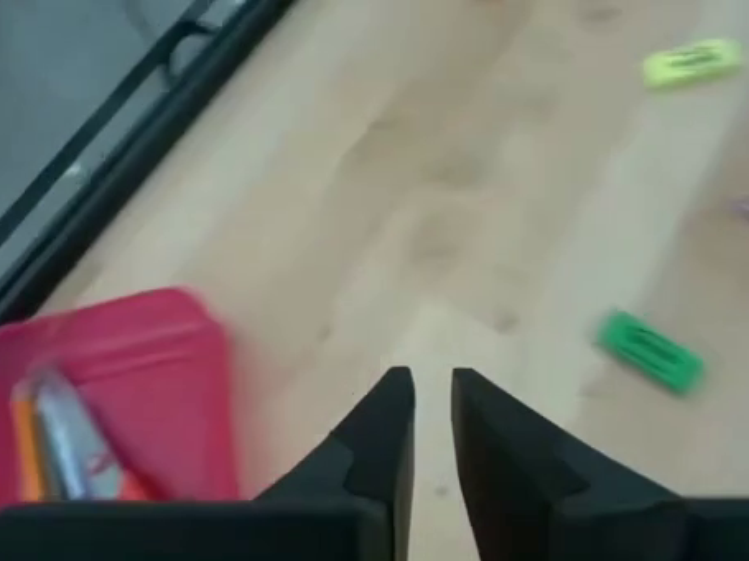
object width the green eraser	2.0 centimeters
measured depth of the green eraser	25.8 centimeters
